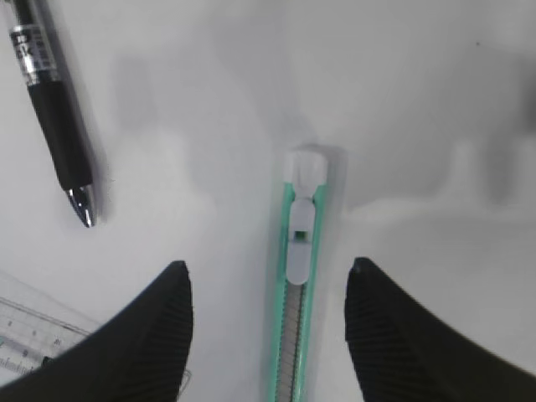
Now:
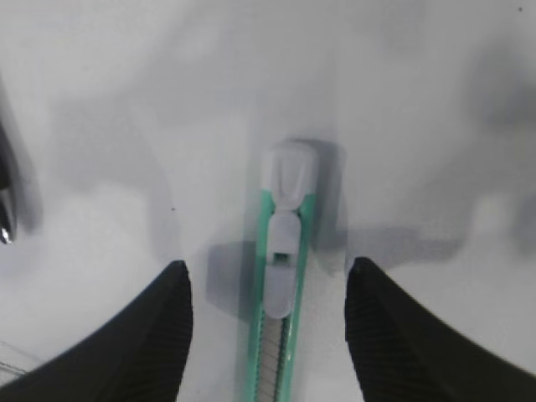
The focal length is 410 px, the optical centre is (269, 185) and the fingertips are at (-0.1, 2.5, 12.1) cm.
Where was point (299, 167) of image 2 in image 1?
[313, 164]
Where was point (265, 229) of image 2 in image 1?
[287, 213]
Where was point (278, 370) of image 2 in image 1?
[298, 332]
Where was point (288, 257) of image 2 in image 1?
[305, 234]
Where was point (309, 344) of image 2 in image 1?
[322, 313]
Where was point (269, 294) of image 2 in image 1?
[291, 265]
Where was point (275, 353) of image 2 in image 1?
[295, 316]
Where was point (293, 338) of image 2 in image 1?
[309, 305]
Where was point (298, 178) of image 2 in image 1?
[312, 173]
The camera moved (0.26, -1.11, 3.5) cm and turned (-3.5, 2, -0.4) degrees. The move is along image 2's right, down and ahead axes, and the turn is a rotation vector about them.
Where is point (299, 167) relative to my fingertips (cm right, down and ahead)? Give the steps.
Match in image 1: (313, 164)
Lens distortion: small
Without the rotation = (313, 164) rotated by (3.5, -2, 0.4) degrees = (299, 139)
Shift in y = 139 - 167 = -28 px
Pixels from centre = 139 - 185 = -46 px
Depth = (focal length · move down - pixels from centre · move ahead) / shift = (410 · (-1.11) - (-46) · 3.5) / (-28) = (-455.1 - (-161)) / (-28) = -294.1 / (-28) = 10.5 cm
Right of the camera = (x - centre x) · depth / focal length = (299 - 269) · 10.5 / 410 = 0.8 cm
Down from the camera = (y - centre y) · depth / focal length = (167 - 185) · 10.5 / 410 = -0.5 cm
Offset = (right, down, depth) - fingertips = (0.8, -0.5, 10.5) - (-0.1, 2.5, 12.1) = (0.9, -3.0, -1.6) cm
Would closing now pinch that exact spot? no
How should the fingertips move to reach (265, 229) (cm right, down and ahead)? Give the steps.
Match in image 1: (287, 213)
Lens distortion: small
Without the rotation = (287, 213) rotated by (3.5, -2, 0.4) degrees = (273, 188)
Shift in y = 188 - 229 = -41 px
Pixels from centre = 188 - 185 = 3 px
Depth = (focal length · move down - pixels from centre · move ahead) / shift = (410 · (-1.11) - 3 · 3.5) / (-41) = (-455.1 - 10.5) / (-41) = -465.6 / (-41) = 11.4 cm
Right of the camera = (x - centre x) · depth / focal length = (265 - 269) · 11.4 / 410 = -0.1 cm
Down from the camera = (y - centre y) · depth / focal length = (229 - 185) · 11.4 / 410 = 1.2 cm
Offset = (right, down, depth) - fingertips = (-0.1, 1.2, 11.4) - (-0.1, 2.5, 12.1) = (0.0, -1.3, -0.7) cm
Would closing now pinch that exact spot? maybe
